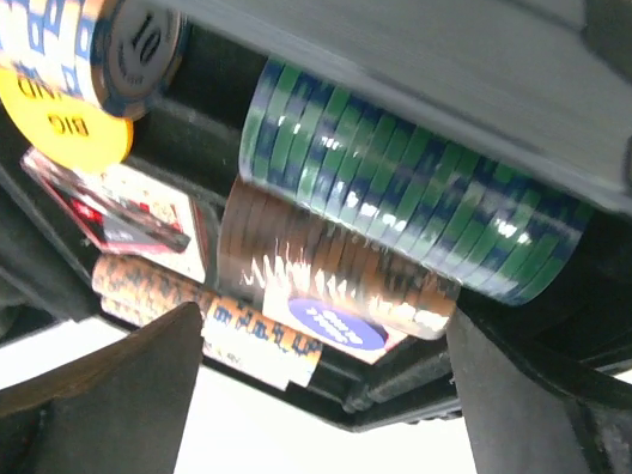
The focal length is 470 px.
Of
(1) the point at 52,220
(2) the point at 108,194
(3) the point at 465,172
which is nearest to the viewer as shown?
(3) the point at 465,172

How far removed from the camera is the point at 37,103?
0.540 ft

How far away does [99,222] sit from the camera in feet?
0.699

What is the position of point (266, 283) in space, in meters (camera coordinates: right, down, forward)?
(-0.014, 0.013, 0.135)

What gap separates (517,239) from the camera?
3.42 inches

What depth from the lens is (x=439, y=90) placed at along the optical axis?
0.062 metres

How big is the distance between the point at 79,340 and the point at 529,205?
360 millimetres

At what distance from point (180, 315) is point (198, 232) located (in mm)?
79

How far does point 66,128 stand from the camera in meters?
0.167

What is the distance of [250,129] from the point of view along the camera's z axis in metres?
0.092

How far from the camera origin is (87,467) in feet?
0.272

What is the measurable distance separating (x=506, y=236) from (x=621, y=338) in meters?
0.034

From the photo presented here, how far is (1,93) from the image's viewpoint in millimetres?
167

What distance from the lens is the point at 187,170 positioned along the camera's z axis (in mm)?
170

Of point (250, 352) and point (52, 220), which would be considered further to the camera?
point (250, 352)

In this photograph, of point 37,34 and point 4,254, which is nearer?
point 37,34

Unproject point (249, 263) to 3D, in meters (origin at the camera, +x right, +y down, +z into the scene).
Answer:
(-0.018, 0.008, 0.132)

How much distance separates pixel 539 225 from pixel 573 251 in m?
0.014

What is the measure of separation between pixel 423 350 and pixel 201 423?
292mm

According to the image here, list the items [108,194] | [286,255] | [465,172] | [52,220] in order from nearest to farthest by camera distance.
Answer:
[465,172]
[286,255]
[108,194]
[52,220]

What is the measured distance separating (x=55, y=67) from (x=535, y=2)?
3.62 inches

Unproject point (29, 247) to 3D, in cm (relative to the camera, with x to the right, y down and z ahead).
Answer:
(-14.4, 0.5, 24.2)

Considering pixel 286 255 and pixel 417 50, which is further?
pixel 286 255
